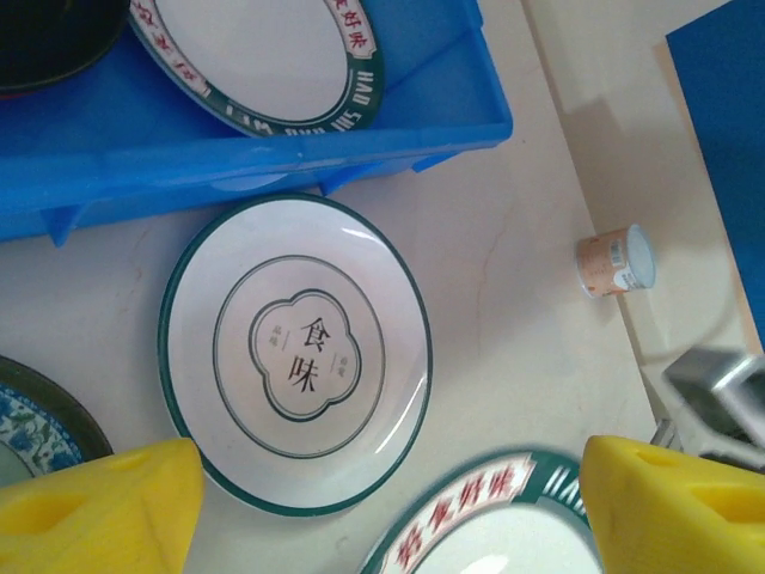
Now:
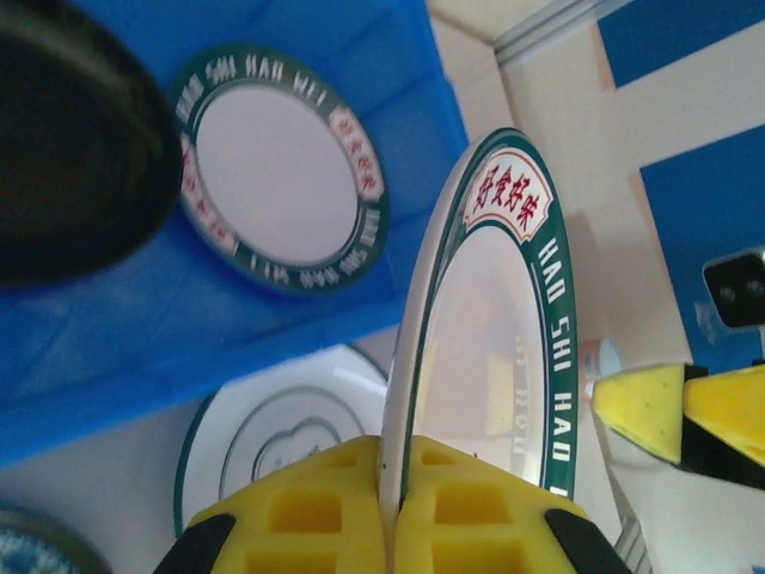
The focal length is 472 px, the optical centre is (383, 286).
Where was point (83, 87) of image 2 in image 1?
out of view
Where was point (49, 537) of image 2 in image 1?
[17, 382]
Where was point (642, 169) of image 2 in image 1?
[669, 36]
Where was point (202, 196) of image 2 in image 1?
[163, 33]
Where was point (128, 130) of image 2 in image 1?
out of view
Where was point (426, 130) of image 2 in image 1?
out of view
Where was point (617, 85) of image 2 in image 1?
out of view
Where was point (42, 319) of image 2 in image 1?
out of view
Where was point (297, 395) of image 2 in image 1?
[293, 263]
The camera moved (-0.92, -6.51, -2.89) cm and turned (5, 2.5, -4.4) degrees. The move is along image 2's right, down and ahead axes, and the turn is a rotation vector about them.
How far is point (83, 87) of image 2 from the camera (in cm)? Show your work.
Same point in image 1: out of view, so can't triangulate
Estimated depth ~ 23.3 cm
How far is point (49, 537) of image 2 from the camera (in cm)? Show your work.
Same point in image 1: (17, 382)
Lens distortion: small
With the camera's turn undone = (17, 382) rotated by (-5, -2.5, 4.4) degrees = (-33, 399)
Shift in y = 399 - 537 = -138 px
Pixels from centre = 399 - 286 = 113 px
Depth = (focal length * move down - pixels from centre * move ahead) / shift = (472 * (-6.51) - 113 * (-2.89)) / (-138) = (-3072.72 - (-326.57)) / (-138) = -2746.15 / (-138) = 19.9 cm
